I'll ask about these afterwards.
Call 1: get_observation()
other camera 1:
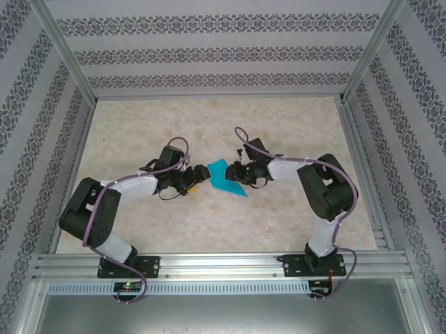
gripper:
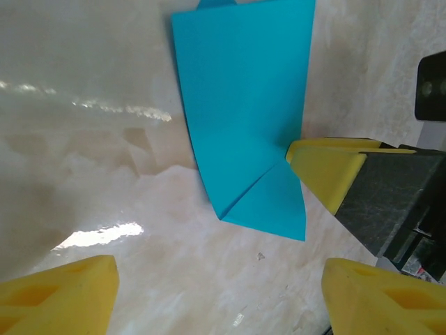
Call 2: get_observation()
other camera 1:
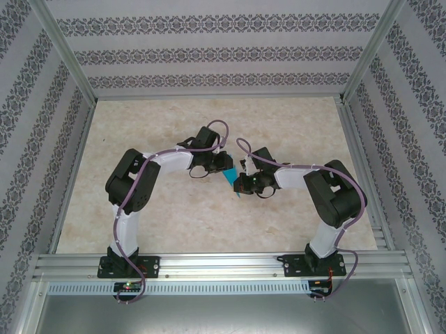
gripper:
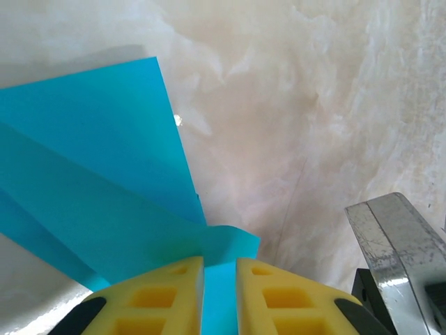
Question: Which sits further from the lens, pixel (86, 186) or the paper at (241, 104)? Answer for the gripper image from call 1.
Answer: paper at (241, 104)

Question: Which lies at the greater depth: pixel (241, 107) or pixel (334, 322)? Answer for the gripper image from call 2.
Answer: pixel (241, 107)

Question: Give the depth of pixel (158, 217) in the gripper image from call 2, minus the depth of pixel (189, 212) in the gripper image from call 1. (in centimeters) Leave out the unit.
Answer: -4.2

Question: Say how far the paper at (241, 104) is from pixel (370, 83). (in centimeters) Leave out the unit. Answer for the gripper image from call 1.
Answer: 19.5

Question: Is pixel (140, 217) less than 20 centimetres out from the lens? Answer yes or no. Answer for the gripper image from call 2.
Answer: Yes.

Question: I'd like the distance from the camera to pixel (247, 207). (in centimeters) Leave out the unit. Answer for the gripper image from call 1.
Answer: 17.5

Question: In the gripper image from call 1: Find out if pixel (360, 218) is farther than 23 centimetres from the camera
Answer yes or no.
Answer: No.

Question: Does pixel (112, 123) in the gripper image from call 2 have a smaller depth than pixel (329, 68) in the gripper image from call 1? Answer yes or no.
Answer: Yes.

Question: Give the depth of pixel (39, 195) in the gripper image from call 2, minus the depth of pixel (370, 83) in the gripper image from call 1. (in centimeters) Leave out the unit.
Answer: -18.9

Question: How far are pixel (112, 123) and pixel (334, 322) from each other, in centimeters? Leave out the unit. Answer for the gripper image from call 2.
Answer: 8.3

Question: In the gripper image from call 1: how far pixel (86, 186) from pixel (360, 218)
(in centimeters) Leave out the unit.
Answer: 12.3

